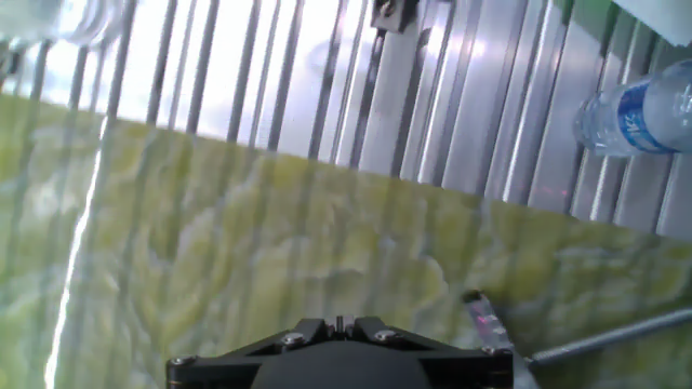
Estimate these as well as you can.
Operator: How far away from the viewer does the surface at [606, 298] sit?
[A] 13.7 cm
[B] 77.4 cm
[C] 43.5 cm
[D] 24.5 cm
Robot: [C]
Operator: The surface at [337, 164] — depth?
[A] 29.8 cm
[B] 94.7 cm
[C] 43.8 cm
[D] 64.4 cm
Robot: [C]
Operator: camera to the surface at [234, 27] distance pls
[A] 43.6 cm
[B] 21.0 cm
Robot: [A]
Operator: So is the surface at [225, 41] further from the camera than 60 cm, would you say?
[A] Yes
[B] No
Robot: [B]
